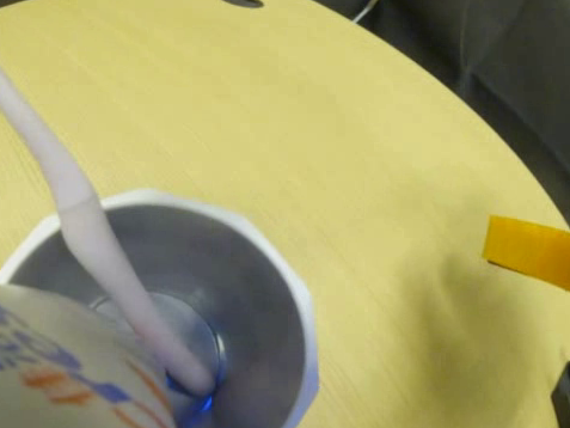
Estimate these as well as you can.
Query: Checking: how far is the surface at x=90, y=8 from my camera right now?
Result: Around 34.0 cm.
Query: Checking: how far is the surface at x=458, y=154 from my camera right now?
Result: Around 36.2 cm.
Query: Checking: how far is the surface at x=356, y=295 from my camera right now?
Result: Around 23.2 cm.
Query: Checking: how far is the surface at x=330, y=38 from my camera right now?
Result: Around 41.7 cm.
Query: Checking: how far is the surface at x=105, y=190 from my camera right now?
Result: Around 21.4 cm.
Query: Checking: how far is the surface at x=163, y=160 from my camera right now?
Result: Around 23.9 cm.
